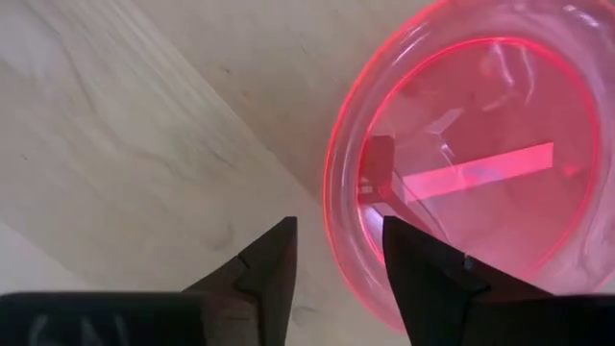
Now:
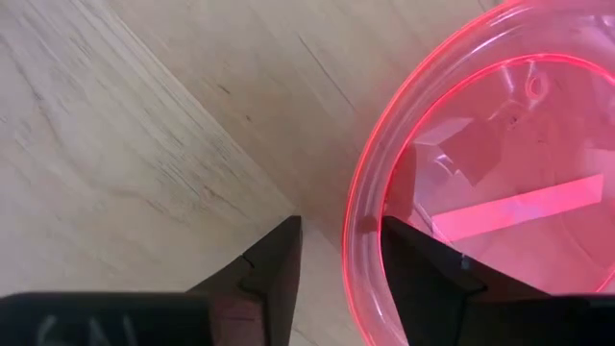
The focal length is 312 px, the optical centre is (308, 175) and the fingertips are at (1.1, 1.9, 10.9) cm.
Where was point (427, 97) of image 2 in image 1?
[390, 74]
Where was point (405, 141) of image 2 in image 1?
[374, 113]
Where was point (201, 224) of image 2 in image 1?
[207, 180]
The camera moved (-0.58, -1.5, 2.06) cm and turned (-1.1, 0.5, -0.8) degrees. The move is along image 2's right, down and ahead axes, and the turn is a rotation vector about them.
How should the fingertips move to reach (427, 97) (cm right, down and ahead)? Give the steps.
Match in image 1: (390, 74)
Lens distortion: small
Without the rotation = (390, 74) rotated by (1.1, -0.5, 0.8) degrees = (389, 69)
Shift in x = 389 − 427 = -38 px
Pixels from centre = 389 − 308 = 81 px
Depth = (focal length × move right − pixels from centre × move ahead) / shift = (312 × (-0.58) − 81 × 2.06) / (-38) = (-180.96 − 166.86) / (-38) = -347.82 / (-38) = 9.2 cm
Right of the camera = (x − centre x) × depth / focal length = (427 − 308) × 9.2 / 312 = 3.5 cm
Down from the camera = (y − centre y) × depth / focal length = (97 − 175) × 9.2 / 312 = -2.3 cm
From the fingertips = (right, down, depth) − fingertips = (3.5, -2.3, 9.2) − (1.1, 1.9, 10.9) = (2.4, -4.2, -1.7) cm
Between the fingers? no
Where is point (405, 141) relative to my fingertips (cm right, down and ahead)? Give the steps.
Match in image 1: (374, 113)
Lens distortion: small
Without the rotation = (374, 113) rotated by (1.1, -0.5, 0.8) degrees = (372, 108)
Shift in x = 372 − 405 = -33 px
Pixels from centre = 372 − 308 = 64 px
Depth = (focal length × move right − pixels from centre × move ahead) / shift = (312 × (-0.58) − 64 × 2.06) / (-33) = (-180.96 − 131.84) / (-33) = -312.8 / (-33) = 9.5 cm
Right of the camera = (x − centre x) × depth / focal length = (405 − 308) × 9.5 / 312 = 3.0 cm
Down from the camera = (y − centre y) × depth / focal length = (141 − 175) × 9.5 / 312 = -1.0 cm
From the fingertips = (right, down, depth) − fingertips = (3.0, -1.0, 9.5) − (1.1, 1.9, 10.9) = (1.9, -2.9, -1.4) cm
Between the fingers? no
